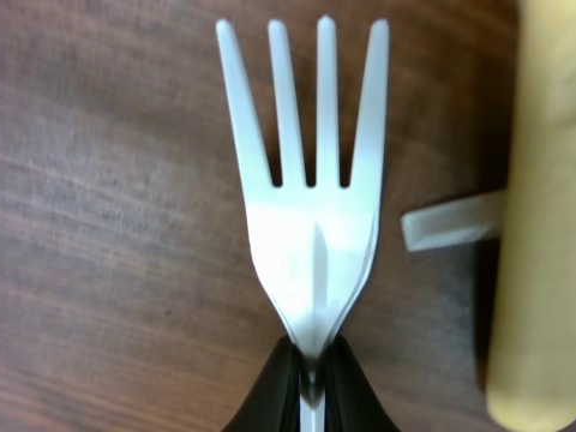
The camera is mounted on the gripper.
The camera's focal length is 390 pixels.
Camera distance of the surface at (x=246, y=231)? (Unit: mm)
85

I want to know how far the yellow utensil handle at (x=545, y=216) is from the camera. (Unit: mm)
63

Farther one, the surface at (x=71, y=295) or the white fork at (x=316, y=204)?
surface at (x=71, y=295)

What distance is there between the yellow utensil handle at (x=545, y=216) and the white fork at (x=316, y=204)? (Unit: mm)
41

